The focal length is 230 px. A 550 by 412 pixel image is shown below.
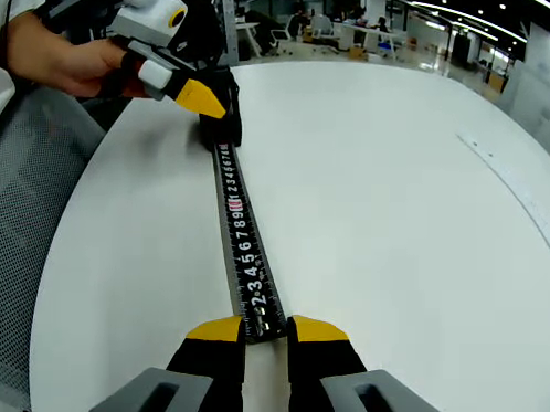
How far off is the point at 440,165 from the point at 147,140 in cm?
38.6

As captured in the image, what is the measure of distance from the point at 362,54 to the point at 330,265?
466.9 centimetres

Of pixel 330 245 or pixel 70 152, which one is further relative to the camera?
pixel 70 152

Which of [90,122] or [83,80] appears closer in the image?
[83,80]

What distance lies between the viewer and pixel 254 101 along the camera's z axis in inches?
14.37

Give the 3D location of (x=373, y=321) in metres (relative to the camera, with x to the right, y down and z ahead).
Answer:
(0.062, 0.073, 0.124)

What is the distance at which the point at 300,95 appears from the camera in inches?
14.65

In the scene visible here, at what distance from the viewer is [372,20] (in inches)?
139.18

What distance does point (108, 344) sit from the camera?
110 mm

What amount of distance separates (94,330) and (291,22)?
17.991 ft

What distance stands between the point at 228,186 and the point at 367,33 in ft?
16.329

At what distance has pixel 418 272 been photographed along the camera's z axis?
143 mm

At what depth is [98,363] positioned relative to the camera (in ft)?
0.321

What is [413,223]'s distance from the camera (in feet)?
0.562

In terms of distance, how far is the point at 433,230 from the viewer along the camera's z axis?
6.51 inches

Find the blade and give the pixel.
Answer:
(242, 251)

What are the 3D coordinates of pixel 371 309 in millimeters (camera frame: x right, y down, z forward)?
(62, 66, 130)

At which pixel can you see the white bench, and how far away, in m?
[410,228], 0.169 m
